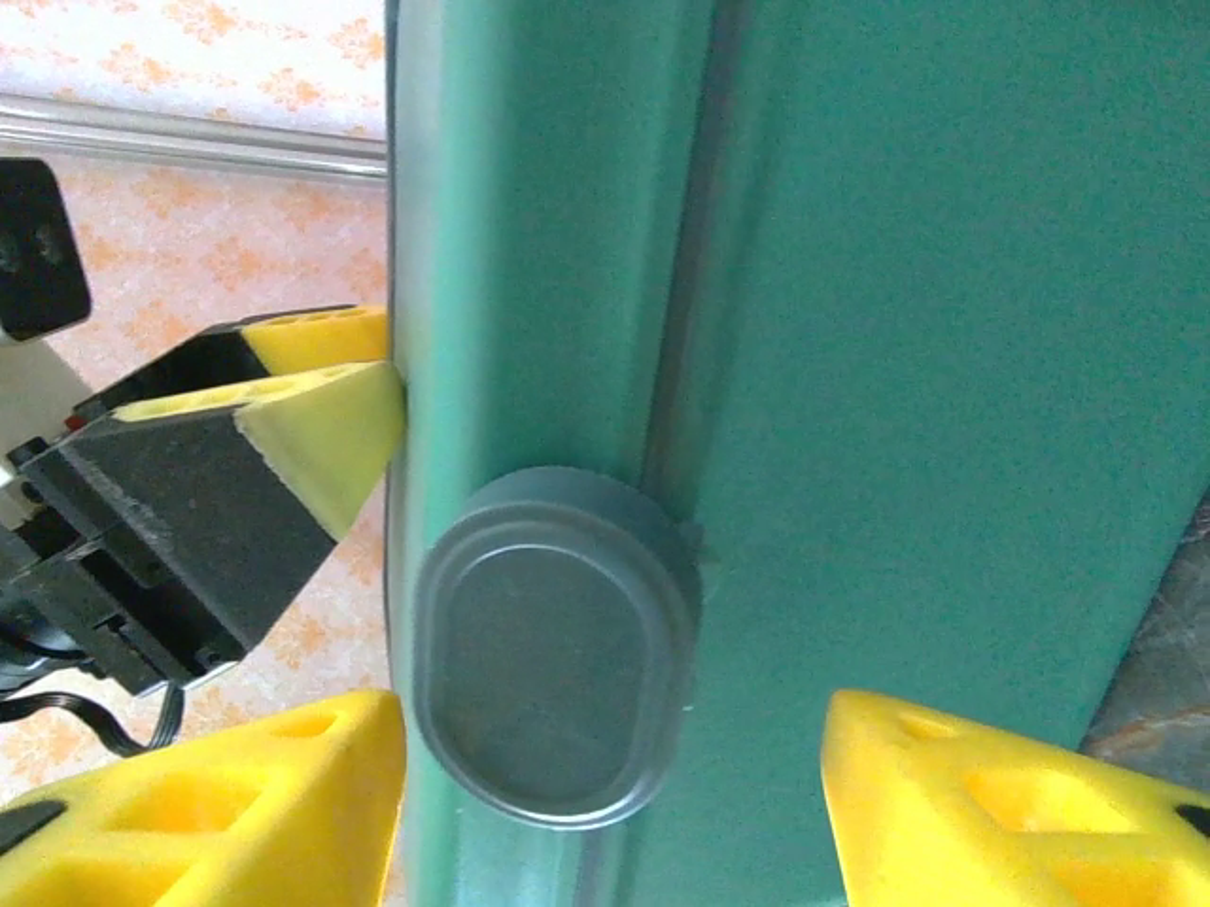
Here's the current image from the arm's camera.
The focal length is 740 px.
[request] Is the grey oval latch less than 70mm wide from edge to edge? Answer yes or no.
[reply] yes
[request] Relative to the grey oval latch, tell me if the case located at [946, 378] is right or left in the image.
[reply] right
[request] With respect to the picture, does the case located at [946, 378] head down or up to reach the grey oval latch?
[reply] down
